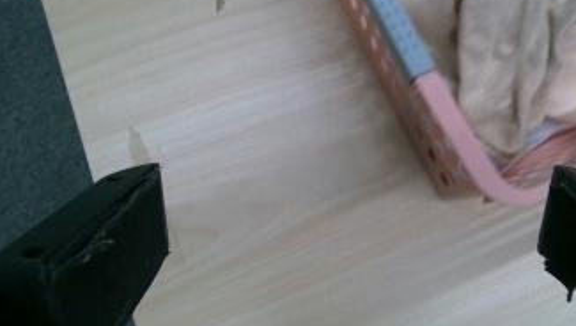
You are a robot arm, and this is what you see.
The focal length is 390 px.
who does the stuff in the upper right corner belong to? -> can't tell from the photo
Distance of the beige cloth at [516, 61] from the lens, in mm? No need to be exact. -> around 184 mm
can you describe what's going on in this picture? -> a gripper's two black fingers are over a pale wood-look surface. at the upper right there's a pink basket with holes in its sides and a blue-grey piece on its rim, holding some beige fabric. a dark grey textured area runs along the left side.
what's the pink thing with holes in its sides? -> a plastic basket
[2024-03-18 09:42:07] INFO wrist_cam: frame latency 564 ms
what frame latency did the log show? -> the log shows a frame latency of 564 ms.
